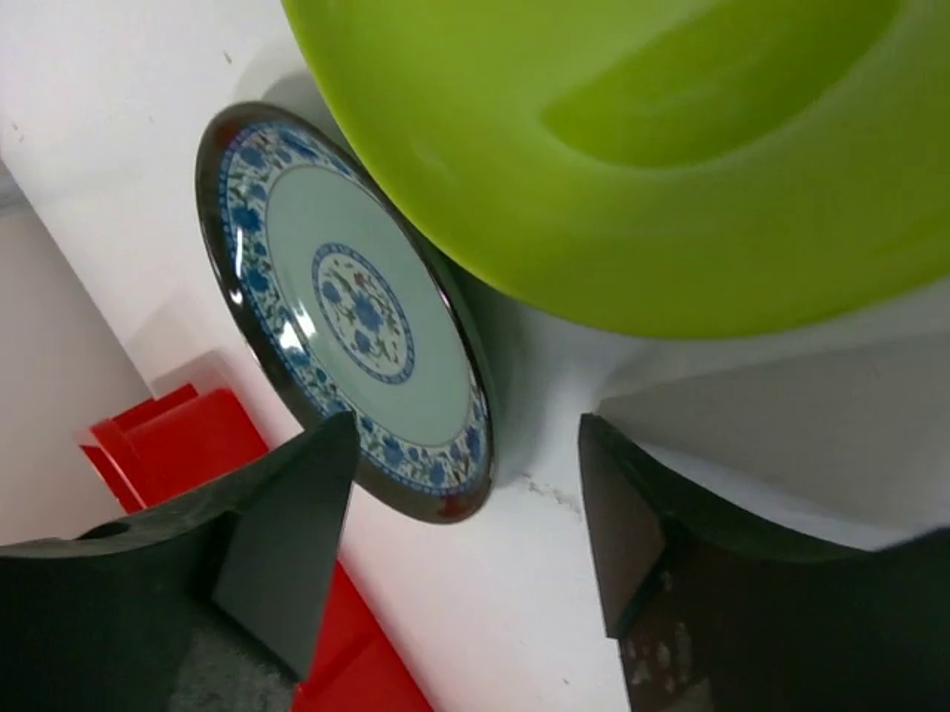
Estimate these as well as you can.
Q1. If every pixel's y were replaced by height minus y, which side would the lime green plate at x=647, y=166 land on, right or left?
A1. right

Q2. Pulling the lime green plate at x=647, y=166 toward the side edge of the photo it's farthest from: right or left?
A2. left

